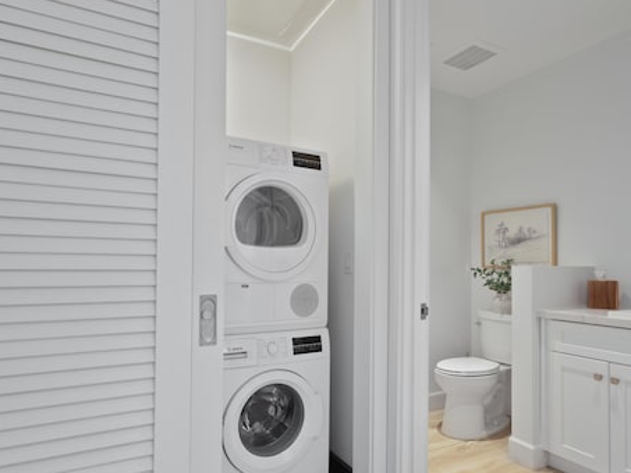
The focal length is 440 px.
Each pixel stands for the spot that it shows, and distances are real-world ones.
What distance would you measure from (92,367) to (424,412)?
1.27 metres

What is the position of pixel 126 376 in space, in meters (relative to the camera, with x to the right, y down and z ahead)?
(-0.54, 0.40, 1.22)

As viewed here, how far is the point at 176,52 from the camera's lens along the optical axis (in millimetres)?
1344

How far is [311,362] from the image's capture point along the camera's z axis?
1.95 m

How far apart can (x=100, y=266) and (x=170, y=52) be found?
0.67m

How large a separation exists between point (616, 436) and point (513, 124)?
227cm

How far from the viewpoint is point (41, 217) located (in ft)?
3.79

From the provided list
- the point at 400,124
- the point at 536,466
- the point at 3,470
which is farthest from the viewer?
the point at 536,466

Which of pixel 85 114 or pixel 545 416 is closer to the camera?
pixel 85 114

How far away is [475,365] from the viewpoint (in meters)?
2.77

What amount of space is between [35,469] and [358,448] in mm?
1197

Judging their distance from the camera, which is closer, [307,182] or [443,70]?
[307,182]

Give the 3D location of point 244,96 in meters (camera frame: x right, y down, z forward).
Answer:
(-0.45, -0.88, 2.81)

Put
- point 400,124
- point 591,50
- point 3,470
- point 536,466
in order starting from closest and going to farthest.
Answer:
1. point 3,470
2. point 400,124
3. point 536,466
4. point 591,50

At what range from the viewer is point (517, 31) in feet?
9.04

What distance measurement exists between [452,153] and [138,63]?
2.86m

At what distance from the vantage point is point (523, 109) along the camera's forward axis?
332cm

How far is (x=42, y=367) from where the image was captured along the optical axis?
1.13 meters

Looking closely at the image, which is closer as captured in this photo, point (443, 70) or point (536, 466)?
point (536, 466)

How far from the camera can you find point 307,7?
2515 millimetres

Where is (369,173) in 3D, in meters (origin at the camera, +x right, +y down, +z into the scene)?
(0.23, -0.26, 1.84)

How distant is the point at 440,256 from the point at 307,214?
1.83 metres

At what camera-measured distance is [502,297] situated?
307cm
